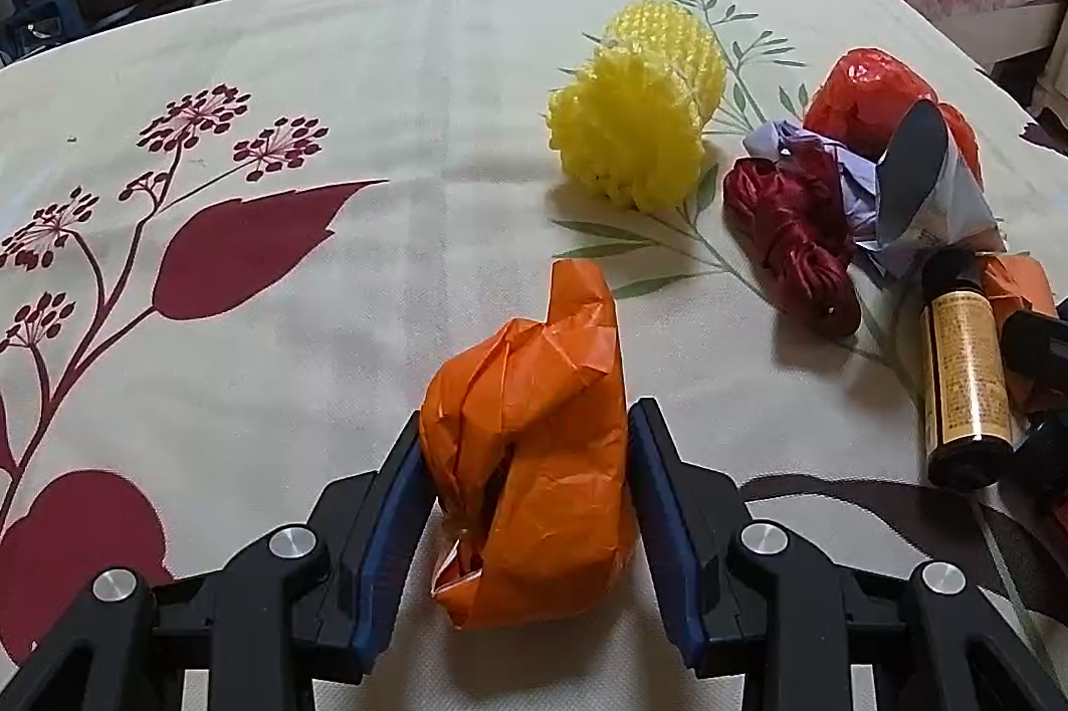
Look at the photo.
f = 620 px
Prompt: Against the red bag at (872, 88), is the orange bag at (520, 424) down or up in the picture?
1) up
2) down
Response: 2

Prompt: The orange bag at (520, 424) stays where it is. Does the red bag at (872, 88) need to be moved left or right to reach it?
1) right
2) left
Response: 2

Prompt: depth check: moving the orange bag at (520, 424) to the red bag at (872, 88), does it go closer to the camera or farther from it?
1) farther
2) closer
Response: 1

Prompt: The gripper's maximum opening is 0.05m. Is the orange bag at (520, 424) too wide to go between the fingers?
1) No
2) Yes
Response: 1

